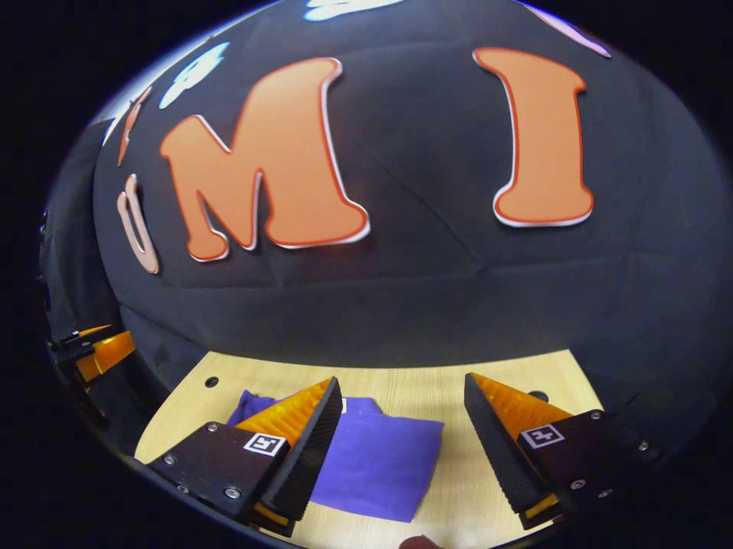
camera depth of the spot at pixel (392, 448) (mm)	320
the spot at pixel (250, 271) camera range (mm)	374
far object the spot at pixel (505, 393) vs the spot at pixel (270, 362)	spot at pixel (270, 362)
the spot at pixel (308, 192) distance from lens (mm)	274
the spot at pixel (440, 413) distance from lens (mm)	379
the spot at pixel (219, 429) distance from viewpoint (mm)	66
